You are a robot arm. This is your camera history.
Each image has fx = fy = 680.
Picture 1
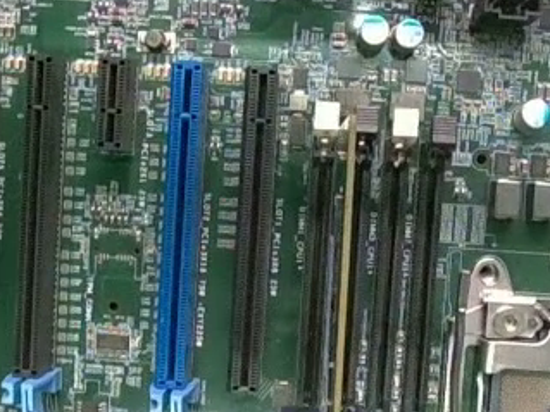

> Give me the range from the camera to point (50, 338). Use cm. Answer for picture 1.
19.7
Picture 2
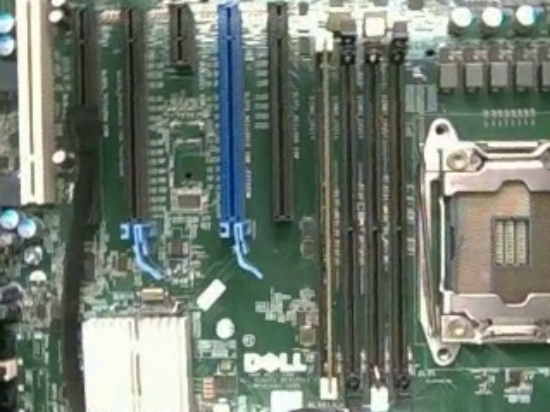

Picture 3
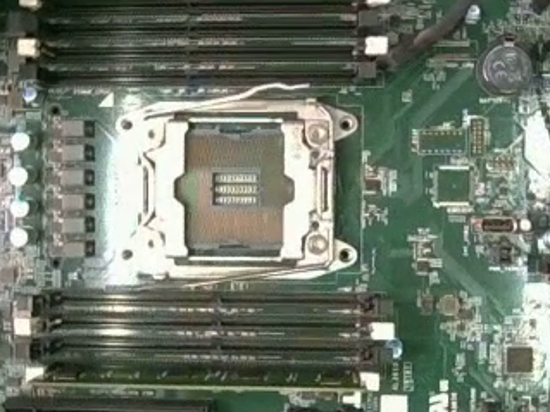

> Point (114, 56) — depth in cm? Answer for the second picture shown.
29.3
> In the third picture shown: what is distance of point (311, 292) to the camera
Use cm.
29.1
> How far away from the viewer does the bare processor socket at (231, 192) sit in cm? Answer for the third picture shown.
29.2
